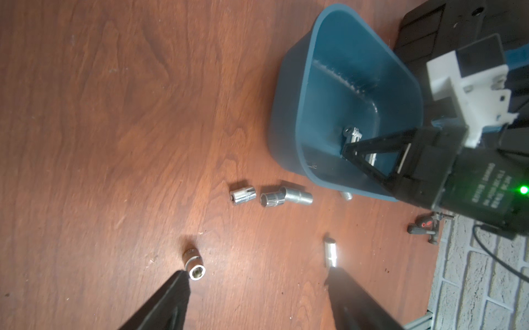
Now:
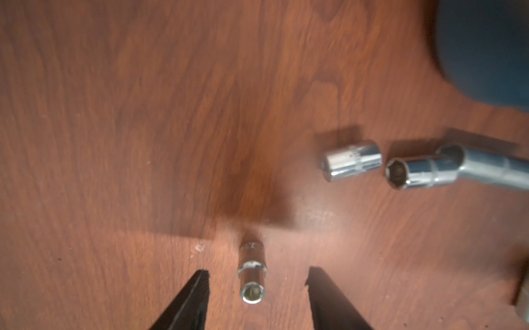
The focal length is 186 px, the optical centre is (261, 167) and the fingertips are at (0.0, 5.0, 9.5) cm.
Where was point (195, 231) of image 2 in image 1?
[152, 246]
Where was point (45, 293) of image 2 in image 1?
out of view
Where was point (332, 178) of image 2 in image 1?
[236, 203]
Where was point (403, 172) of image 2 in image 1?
[265, 199]
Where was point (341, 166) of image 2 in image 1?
[240, 197]
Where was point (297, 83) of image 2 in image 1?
[217, 159]
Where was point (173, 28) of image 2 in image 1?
[156, 130]
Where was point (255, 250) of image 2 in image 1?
[195, 252]
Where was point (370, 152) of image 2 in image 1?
[251, 190]
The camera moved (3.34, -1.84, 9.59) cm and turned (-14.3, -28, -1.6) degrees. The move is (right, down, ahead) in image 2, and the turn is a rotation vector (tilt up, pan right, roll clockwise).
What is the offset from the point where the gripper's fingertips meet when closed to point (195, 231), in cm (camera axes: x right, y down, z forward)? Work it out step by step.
In image 1: (152, 246)
Lens distortion: small
Corrected for the turn = (152, 246) rotated by (14.3, 28, 1.6) degrees = (256, 187)
Shift in x = 256 − 195 = 61 px
Pixels from centre = 256 − 261 = -5 px
Depth = (focal length × move right − pixels from centre × move ahead) / shift = (186 × 3.34 − (-5) × 9.59) / 61 = (621.24 − (-47.95)) / 61 = 669.19 / 61 = 11.0 cm
Right of the camera ≈ -3.9 cm
Down from the camera ≈ 3.6 cm
Offset = (right, down, depth) − fingertips = (-3.9, 3.6, 11.0) − (0.0, 5.0, 9.5) = (-3.9, -1.4, 1.5) cm
If I closed now, would that point be between the fingertips? no
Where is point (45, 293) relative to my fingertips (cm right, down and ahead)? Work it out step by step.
In image 1: out of view, so can't triangulate
Depth by eye ≈ 12.6 cm
Right of the camera ≈ -14.8 cm
Down from the camera ≈ 8.1 cm
Offset = (right, down, depth) − fingertips = (-14.8, 8.1, 12.6) − (0.0, 5.0, 9.5) = (-14.8, 3.1, 3.1) cm
If I closed now, would that point be between the fingertips? no
